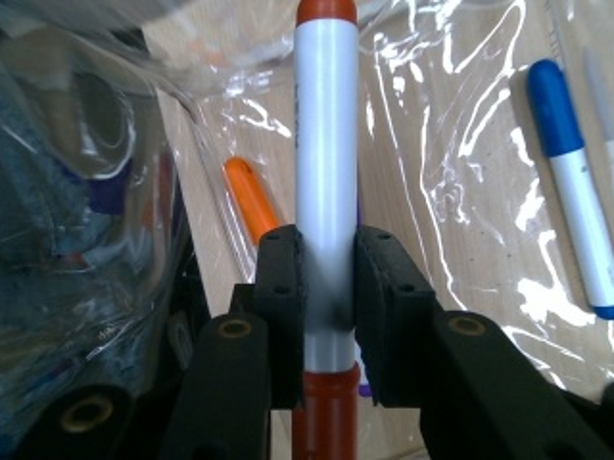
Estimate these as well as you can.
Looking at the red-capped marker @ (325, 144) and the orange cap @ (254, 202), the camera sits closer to the red-capped marker.
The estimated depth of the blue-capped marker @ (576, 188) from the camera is 20.4cm.
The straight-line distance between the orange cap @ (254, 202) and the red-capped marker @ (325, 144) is 11.1cm.
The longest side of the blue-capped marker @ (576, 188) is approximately 13.4cm.
